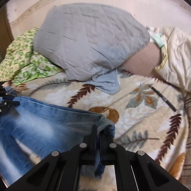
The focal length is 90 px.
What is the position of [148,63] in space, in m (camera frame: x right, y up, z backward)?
(0.235, 0.146, -0.335)

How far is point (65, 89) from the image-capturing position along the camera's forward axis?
1.098 feet

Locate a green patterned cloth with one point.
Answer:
(24, 63)

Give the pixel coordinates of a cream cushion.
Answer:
(186,62)

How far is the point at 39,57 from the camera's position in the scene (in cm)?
40.3

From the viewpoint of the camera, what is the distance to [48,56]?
0.342 metres

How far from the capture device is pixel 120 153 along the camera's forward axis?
0.195ft

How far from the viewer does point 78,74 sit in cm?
30.9

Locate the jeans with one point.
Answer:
(39, 123)

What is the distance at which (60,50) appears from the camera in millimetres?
299

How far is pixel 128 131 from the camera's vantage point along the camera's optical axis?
225 millimetres

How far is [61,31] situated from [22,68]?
318 mm

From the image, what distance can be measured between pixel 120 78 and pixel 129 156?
332 mm

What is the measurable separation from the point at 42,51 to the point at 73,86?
10.31 inches

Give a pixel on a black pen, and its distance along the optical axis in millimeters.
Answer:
(164, 99), 279 millimeters

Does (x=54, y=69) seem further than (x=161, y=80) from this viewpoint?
Yes

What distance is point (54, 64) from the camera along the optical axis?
399 mm

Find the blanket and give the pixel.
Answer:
[139,117]

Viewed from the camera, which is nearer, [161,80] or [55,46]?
[55,46]

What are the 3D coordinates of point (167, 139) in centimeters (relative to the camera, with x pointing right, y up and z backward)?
(22.3, -12.7, -18.5)

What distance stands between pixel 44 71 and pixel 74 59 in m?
0.231

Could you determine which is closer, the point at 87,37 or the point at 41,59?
the point at 87,37

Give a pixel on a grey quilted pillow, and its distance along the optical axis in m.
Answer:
(88, 38), 0.267 m
